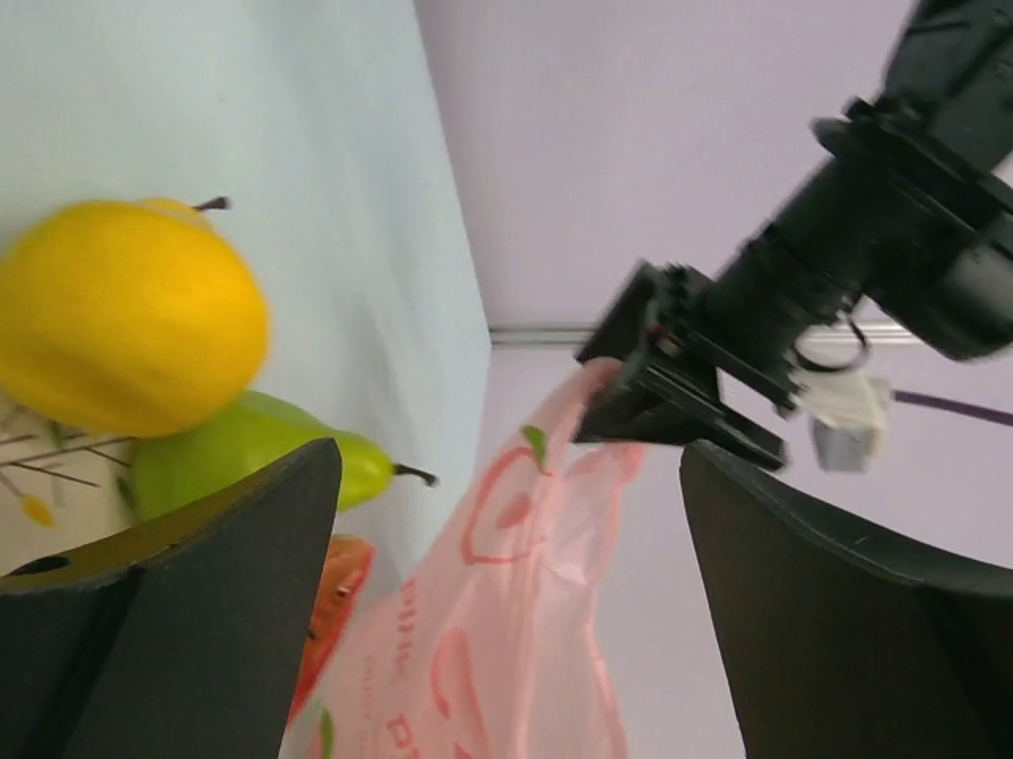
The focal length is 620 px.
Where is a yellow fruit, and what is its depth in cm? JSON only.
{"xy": [135, 312], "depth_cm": 16.1}
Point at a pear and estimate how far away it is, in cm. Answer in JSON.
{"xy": [184, 467], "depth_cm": 21.4}
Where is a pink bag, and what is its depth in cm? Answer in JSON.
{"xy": [477, 663], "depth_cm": 30.2}
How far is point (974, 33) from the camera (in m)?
0.237
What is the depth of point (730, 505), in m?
0.116
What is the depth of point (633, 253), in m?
0.855
